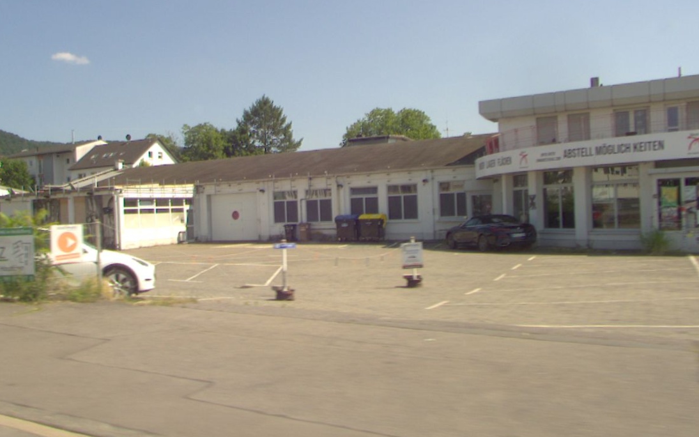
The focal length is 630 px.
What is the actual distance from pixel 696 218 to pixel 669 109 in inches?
414

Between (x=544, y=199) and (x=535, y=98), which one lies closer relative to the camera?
(x=544, y=199)

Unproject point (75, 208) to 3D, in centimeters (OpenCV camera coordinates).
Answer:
(-1631, -55, 3563)

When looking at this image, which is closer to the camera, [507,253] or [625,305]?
[625,305]

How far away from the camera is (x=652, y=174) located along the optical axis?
21.5m

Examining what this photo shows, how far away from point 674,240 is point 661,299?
32.2ft

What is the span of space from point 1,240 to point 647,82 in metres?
27.9

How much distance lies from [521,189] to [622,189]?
4448mm

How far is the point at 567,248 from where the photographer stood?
25.3 metres

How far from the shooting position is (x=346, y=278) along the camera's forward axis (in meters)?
18.0

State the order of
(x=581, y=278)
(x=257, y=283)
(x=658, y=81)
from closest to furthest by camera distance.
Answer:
1. (x=581, y=278)
2. (x=257, y=283)
3. (x=658, y=81)

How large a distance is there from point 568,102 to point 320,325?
84.1ft

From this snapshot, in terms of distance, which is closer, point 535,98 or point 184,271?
point 184,271

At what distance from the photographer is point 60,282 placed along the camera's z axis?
11.7 metres

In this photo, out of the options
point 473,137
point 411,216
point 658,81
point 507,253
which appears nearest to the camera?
point 507,253

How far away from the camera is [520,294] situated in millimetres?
13859

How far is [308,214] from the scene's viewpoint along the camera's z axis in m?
37.3

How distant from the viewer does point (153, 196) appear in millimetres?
36412

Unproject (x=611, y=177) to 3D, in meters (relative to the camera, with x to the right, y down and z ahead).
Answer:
(9.41, -1.42, 24.38)

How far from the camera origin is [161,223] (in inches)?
1464

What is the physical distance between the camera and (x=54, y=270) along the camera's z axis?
32.6ft

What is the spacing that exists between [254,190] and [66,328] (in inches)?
1248

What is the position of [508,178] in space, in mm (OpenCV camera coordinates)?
(6757, -1667, 28449)
